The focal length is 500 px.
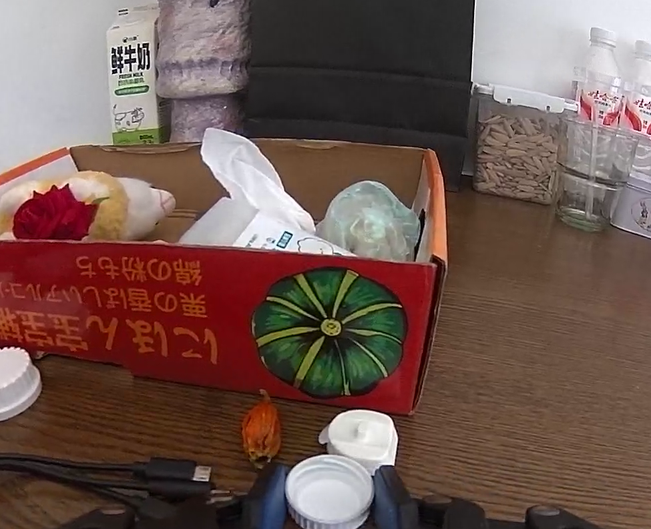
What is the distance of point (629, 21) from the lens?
49.4cm

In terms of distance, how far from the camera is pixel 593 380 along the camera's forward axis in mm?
227

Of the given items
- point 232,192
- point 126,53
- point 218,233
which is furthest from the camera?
point 126,53

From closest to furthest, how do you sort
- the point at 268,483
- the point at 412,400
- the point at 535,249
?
1. the point at 268,483
2. the point at 412,400
3. the point at 535,249

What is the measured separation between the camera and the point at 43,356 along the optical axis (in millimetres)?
226

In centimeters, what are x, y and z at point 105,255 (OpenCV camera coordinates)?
(-8.9, -0.7, 18.8)

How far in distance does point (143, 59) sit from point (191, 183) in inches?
12.52

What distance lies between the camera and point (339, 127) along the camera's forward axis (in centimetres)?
55.5

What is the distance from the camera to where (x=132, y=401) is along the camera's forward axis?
8.02 inches

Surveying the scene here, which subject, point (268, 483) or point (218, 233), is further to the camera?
point (218, 233)

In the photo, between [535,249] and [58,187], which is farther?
[535,249]

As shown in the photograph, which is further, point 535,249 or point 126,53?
point 126,53

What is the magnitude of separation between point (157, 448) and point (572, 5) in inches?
25.59

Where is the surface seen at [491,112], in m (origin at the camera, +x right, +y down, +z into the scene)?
(0.177, -0.172, 0.505)

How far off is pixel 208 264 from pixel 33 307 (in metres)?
0.101

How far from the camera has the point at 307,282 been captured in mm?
179

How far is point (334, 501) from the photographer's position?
114 mm

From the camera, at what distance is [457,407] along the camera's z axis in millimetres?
207

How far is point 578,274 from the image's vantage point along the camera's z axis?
35.3 centimetres

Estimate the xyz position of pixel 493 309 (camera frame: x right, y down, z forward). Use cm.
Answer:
(10.2, 2.5, 29.2)

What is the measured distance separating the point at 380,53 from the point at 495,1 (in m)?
0.188

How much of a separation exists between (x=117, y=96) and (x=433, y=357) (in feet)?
1.940

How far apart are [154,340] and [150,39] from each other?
0.547 meters
